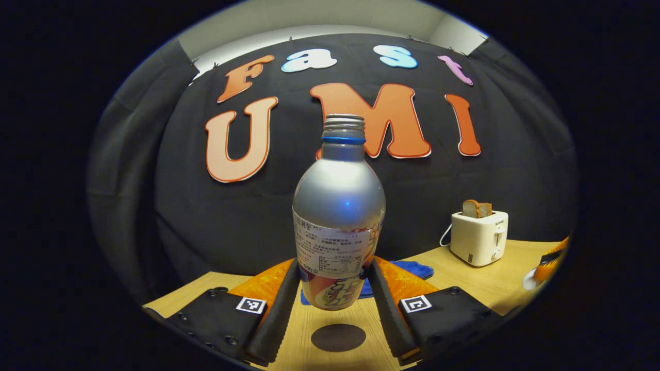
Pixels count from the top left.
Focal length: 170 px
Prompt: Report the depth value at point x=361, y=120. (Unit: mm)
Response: Somewhere near 87 mm.

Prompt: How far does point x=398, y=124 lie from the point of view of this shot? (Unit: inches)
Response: Roughly 16.8 in.

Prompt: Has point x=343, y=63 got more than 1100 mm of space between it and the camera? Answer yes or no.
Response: no

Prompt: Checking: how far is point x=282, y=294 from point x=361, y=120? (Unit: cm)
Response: Around 12.7 cm, point to point.

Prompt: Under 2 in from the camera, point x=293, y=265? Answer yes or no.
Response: no

